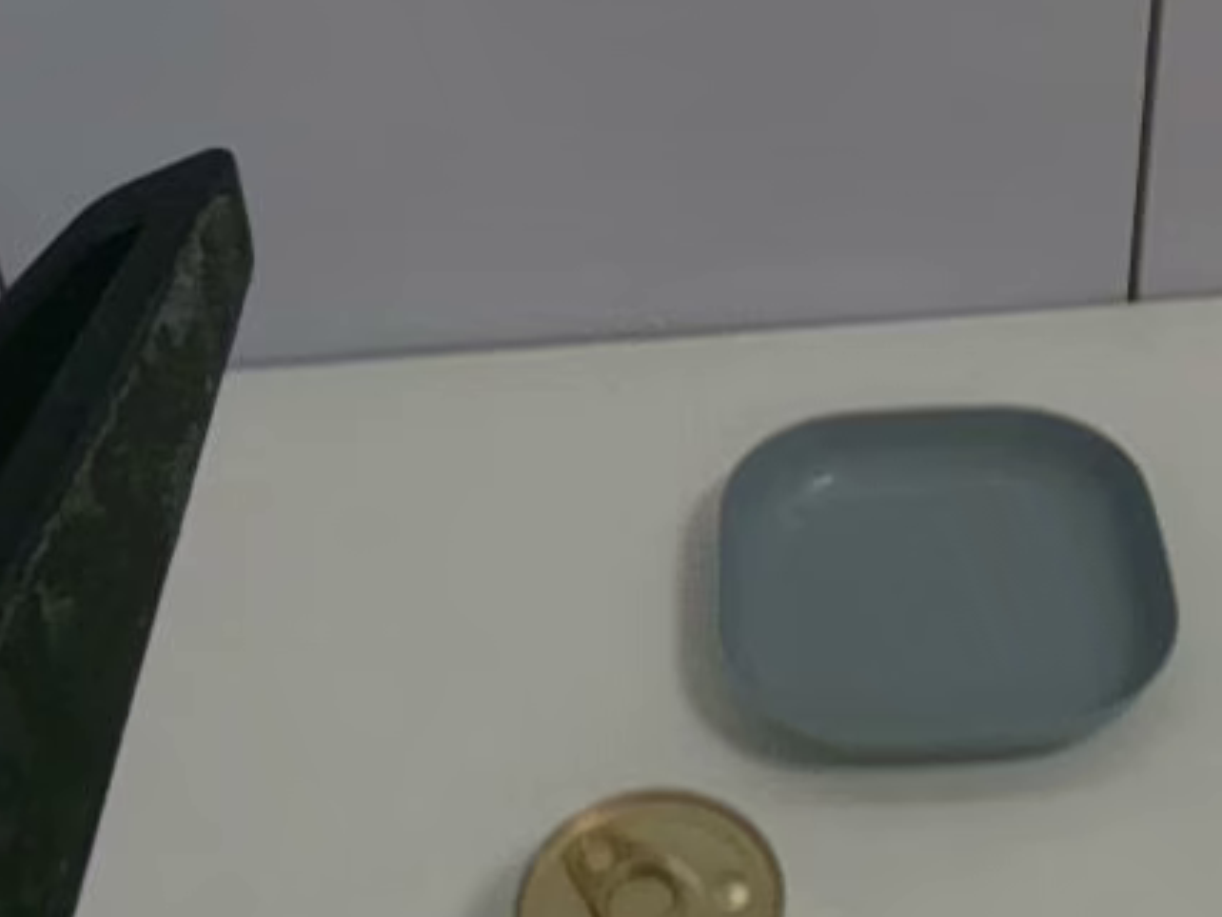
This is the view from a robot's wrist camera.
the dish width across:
137 mm
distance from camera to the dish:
564 mm
